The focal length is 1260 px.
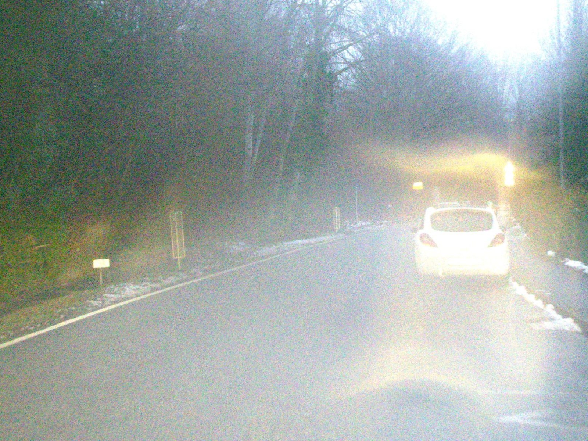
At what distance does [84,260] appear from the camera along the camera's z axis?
27.3m

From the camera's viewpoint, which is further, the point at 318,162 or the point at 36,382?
the point at 318,162

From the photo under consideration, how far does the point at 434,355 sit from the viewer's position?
41.9 feet

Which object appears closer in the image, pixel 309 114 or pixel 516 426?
pixel 516 426

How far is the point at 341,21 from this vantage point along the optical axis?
50736mm

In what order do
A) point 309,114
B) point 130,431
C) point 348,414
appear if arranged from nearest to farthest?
point 130,431 → point 348,414 → point 309,114

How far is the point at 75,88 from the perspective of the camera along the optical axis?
79.9ft

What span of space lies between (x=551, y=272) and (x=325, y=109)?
38.4 metres

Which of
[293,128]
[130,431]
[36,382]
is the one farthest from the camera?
[293,128]

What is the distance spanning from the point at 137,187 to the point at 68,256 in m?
6.80

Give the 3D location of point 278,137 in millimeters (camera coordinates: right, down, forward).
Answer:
(-689, -3545, 54576)

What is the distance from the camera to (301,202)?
59550mm

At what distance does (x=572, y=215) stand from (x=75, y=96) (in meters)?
11.8

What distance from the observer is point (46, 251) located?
25872 millimetres

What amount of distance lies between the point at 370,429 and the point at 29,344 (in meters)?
6.20

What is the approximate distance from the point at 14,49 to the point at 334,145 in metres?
43.6

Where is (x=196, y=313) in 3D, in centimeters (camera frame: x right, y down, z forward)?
(-135, 127, 1735)

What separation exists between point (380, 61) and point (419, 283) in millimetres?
33095

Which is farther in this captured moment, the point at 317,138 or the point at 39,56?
the point at 317,138

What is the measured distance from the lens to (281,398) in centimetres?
987

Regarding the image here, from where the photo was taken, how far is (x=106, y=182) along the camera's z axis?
26967 mm

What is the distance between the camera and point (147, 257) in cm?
3396

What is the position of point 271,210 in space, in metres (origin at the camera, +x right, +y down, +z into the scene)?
(-0.95, -0.43, 52.24)
